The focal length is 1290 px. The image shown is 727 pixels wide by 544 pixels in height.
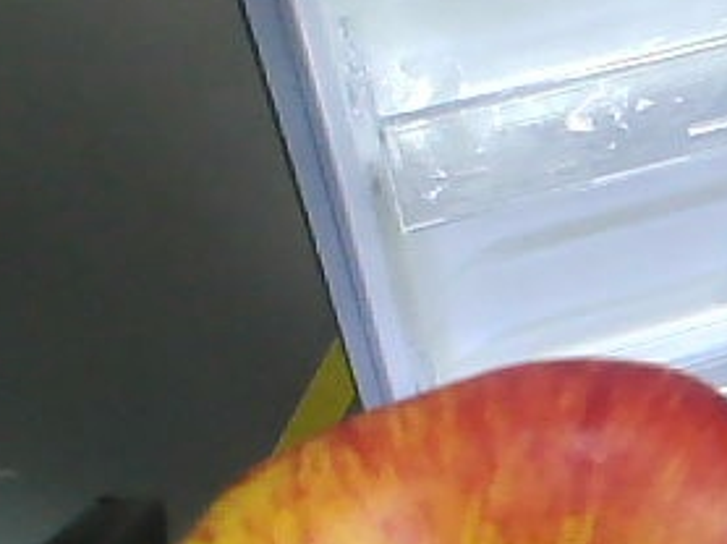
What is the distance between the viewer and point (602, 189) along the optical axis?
2.541 feet

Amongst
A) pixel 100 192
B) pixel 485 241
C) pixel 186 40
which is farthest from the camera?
pixel 186 40

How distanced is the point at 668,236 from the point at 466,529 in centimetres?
75.8

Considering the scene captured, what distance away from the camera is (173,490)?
1399 mm

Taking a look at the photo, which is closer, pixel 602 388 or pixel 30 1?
pixel 602 388

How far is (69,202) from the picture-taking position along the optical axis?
1694mm

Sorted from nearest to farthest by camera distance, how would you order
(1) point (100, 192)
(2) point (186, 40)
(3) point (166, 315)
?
(3) point (166, 315)
(1) point (100, 192)
(2) point (186, 40)

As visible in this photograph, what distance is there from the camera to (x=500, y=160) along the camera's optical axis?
2.129 ft

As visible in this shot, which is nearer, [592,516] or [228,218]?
[592,516]

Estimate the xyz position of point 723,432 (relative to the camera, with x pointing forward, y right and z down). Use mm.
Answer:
(98, 28, 13)

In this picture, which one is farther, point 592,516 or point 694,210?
point 694,210

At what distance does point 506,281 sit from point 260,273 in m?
0.775

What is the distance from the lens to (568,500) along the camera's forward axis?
9.4cm

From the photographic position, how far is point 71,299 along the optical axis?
5.217ft

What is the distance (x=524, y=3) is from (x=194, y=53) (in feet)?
4.037

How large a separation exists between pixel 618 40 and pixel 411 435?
24.29 inches

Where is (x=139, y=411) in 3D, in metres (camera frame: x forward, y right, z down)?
(1.469, -0.242, 0.154)

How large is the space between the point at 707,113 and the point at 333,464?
0.603 m

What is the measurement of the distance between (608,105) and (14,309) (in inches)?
42.94

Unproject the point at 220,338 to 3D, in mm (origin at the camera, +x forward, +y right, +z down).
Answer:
(1516, -161, 77)

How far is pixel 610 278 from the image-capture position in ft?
2.779

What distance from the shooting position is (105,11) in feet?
6.311

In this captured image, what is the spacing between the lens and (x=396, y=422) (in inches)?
4.07
